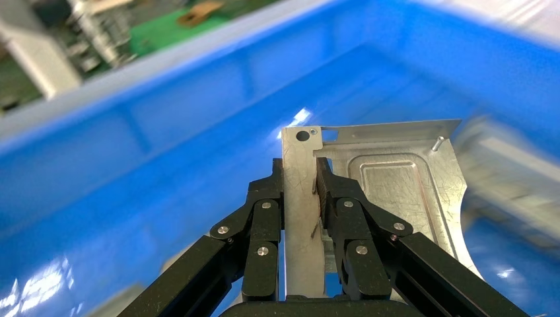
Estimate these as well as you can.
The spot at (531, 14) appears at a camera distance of 40 centimeters.
